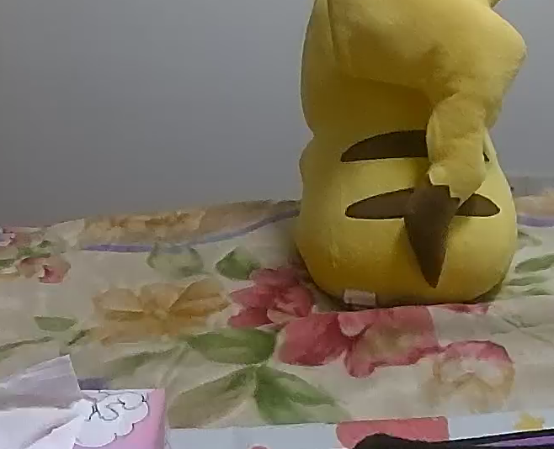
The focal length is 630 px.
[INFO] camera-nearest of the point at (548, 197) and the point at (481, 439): point at (481, 439)
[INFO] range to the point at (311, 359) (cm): 53
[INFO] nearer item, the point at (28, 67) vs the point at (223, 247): point at (223, 247)
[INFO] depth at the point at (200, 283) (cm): 69
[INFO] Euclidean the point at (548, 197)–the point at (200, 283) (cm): 55
